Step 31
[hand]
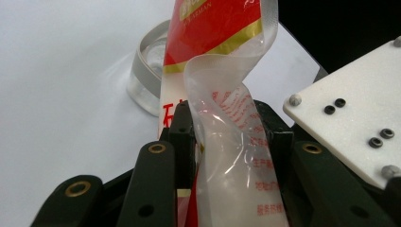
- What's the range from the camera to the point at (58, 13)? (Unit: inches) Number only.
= 10.6
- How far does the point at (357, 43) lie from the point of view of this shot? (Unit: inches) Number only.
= 41.7
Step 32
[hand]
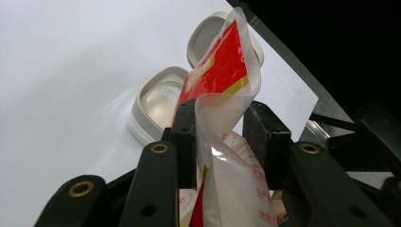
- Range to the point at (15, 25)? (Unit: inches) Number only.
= 10.6
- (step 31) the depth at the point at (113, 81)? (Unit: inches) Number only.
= 10.9
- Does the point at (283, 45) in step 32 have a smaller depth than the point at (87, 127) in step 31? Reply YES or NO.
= NO
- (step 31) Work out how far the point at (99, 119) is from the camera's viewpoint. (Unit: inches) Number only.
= 10.1
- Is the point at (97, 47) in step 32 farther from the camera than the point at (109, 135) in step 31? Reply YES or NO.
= YES
